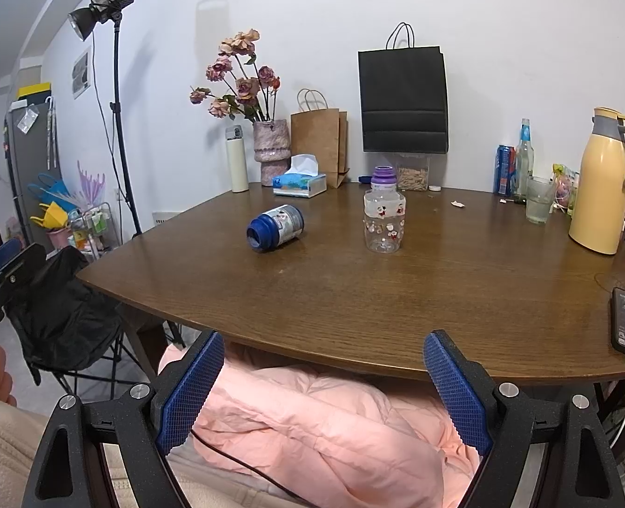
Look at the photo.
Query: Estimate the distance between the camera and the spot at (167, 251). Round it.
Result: 0.54 m
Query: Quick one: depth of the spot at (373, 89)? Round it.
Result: 0.73 m
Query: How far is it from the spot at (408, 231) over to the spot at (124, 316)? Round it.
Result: 0.64 m
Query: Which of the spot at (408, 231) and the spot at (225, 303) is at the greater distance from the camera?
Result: the spot at (408, 231)
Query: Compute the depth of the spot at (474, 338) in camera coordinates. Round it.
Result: 0.26 m
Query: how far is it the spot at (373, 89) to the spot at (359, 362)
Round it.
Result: 0.76 m
